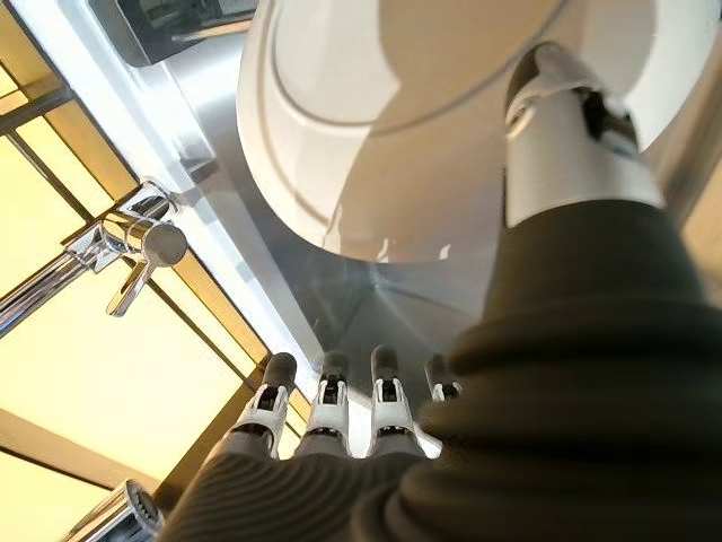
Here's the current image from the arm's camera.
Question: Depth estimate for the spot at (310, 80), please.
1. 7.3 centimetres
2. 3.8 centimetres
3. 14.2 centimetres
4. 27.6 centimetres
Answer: 3.

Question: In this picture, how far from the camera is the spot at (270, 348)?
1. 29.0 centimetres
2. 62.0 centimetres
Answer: 2.

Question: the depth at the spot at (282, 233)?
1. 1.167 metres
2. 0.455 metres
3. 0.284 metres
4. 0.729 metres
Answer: 2.

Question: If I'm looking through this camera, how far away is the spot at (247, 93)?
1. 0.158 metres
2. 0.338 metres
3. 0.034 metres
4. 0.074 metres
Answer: 1.

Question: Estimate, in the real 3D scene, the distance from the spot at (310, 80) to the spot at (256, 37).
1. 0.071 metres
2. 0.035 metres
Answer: 2.

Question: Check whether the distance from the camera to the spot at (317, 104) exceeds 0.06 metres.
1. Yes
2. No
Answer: 1.

